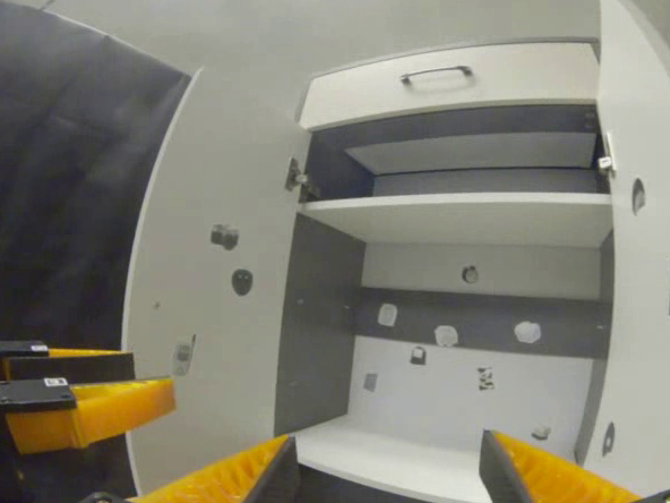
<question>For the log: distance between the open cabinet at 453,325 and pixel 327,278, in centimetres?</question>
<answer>approximately 26.0 centimetres</answer>
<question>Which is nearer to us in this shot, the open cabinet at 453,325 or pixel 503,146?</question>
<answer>pixel 503,146</answer>
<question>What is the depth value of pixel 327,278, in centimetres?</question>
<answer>approximately 68.4 centimetres</answer>
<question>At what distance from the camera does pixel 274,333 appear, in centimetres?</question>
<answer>approximately 54.4 centimetres</answer>
